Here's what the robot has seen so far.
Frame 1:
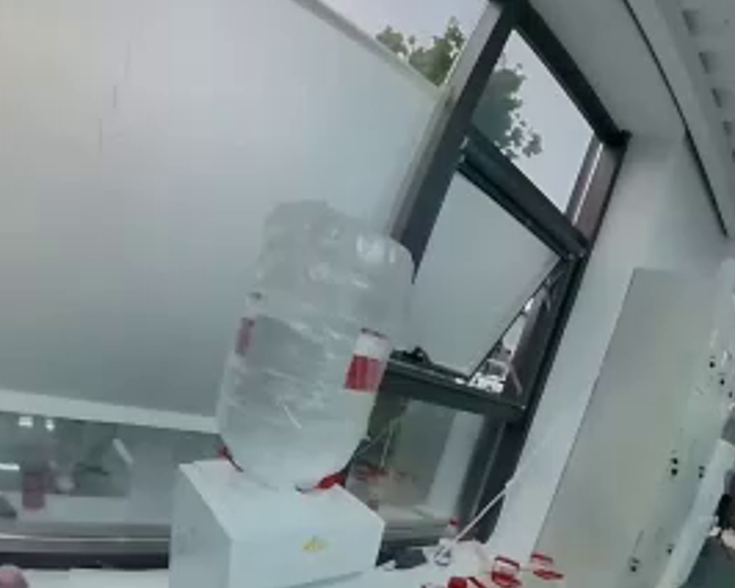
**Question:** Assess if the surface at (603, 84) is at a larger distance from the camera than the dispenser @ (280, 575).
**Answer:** yes

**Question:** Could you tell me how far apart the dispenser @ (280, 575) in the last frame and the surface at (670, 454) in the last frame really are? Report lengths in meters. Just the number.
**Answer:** 1.40

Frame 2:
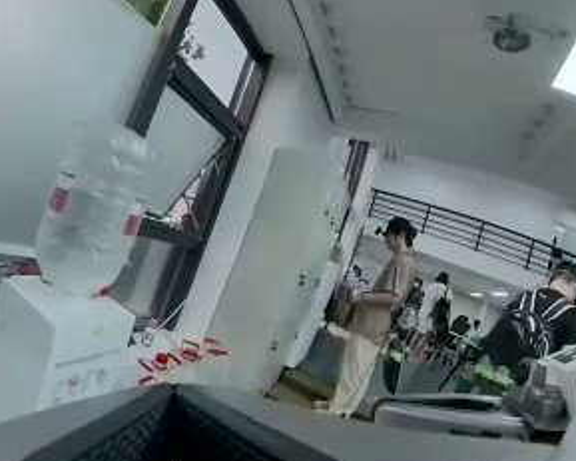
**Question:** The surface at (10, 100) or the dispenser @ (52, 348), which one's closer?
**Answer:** dispenser @ (52, 348)

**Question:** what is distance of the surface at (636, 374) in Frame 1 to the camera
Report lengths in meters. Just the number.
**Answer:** 1.42

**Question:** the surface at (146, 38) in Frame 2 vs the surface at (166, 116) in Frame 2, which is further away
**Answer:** surface at (166, 116) in Frame 2

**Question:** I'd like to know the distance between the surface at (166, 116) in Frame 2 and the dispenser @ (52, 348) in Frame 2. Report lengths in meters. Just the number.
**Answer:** 1.40

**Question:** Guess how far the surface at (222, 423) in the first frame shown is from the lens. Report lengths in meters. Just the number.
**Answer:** 0.68

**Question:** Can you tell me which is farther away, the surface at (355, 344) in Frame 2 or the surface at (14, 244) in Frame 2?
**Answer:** surface at (355, 344) in Frame 2

